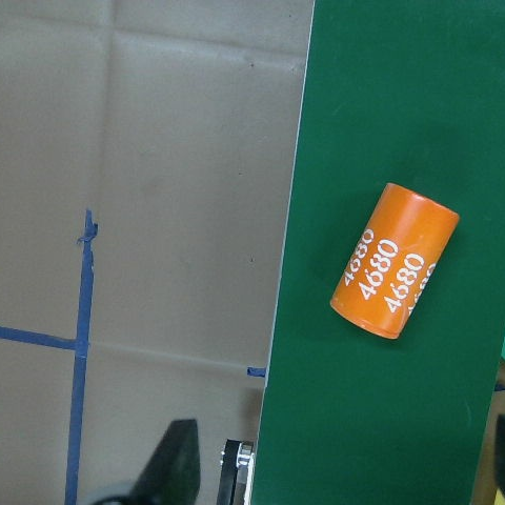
**Question:** Move the jaws to point at the orange cylinder: how far each way? Measure in m. Roughly is fine. Count right and up as positive.
**Answer:** [+0.04, +0.06]

**Question:** How far ahead, along the approach direction, is the orange cylinder from the gripper fingers? Measure in m. Roughly is fine.
**Answer:** 0.12

